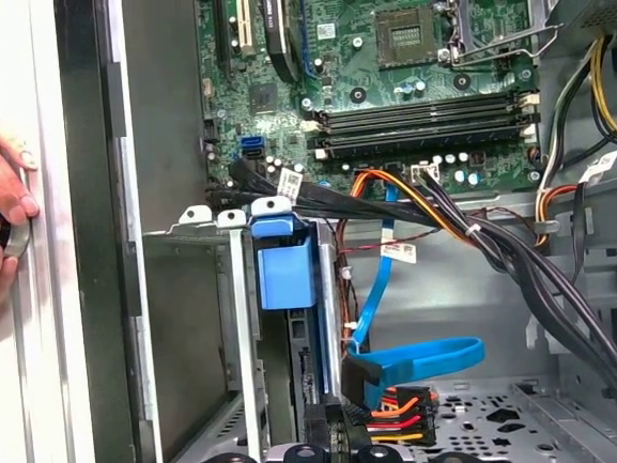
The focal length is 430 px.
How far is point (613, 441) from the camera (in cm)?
22.6
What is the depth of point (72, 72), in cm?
17.6
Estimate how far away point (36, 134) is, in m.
0.375
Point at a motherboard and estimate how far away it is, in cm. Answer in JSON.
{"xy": [325, 90], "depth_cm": 32.1}
